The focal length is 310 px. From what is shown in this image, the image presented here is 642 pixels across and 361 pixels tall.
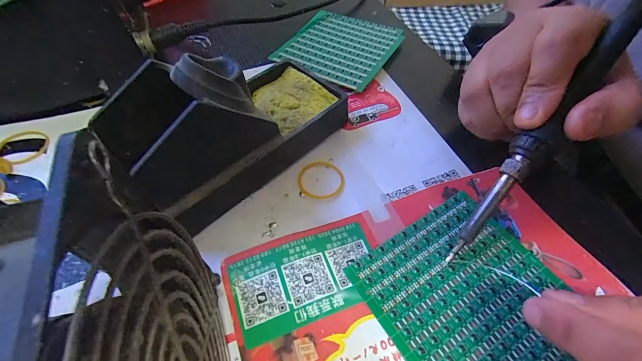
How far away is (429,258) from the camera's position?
0.572 feet

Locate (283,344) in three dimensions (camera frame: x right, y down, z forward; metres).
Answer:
(-0.019, 0.081, 0.152)

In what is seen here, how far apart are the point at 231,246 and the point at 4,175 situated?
17.0cm

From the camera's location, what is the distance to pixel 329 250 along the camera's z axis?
179 millimetres

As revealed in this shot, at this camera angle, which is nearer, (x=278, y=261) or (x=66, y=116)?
(x=278, y=261)

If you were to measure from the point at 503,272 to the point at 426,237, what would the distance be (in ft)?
0.144

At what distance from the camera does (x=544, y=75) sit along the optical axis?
15.3 centimetres

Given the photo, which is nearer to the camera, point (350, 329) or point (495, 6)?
point (350, 329)

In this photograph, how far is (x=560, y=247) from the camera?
0.594 feet

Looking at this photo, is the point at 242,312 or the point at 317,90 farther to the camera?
the point at 317,90

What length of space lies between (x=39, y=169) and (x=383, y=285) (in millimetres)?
244

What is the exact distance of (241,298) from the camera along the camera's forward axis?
0.164 m

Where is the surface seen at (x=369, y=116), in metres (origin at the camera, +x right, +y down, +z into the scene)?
(0.039, -0.052, 0.250)

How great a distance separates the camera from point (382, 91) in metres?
0.266

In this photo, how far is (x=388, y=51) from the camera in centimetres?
28.9

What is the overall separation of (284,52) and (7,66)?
20.2 centimetres

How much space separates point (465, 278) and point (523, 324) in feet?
0.107

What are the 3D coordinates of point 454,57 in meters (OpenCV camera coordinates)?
(0.264, -0.245, 0.611)

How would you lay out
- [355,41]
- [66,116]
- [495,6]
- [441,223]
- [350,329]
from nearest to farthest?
[350,329] < [441,223] < [66,116] < [355,41] < [495,6]

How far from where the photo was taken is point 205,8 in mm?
381

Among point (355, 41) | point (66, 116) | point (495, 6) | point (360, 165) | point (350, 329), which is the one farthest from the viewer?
point (495, 6)

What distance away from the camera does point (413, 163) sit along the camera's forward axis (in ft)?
0.733

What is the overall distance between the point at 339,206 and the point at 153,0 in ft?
1.107
